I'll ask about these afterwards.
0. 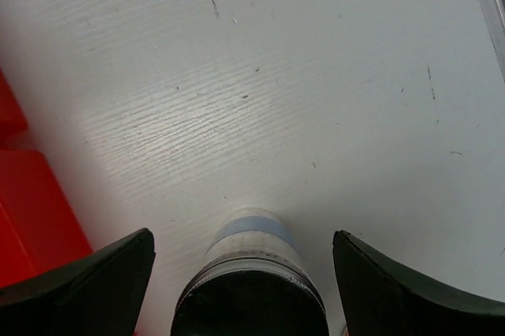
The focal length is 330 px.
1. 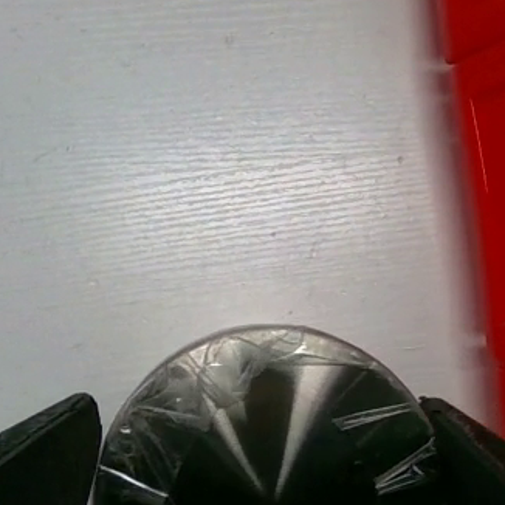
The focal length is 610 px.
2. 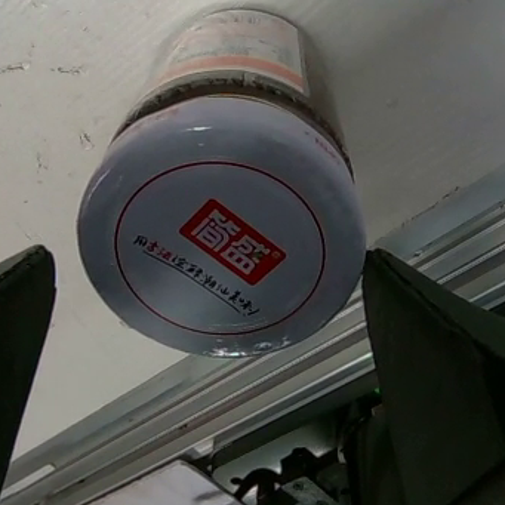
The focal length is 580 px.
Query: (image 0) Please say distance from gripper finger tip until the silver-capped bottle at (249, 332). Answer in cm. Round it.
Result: Something like 5 cm.
